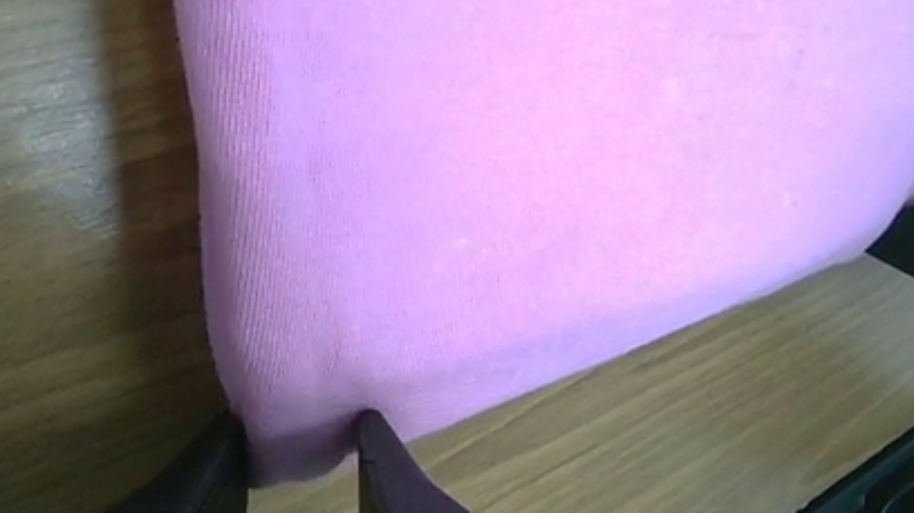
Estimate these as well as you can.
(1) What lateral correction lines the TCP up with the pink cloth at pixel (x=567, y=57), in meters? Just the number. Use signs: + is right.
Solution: +0.045
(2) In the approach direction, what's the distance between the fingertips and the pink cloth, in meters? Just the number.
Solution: 0.045
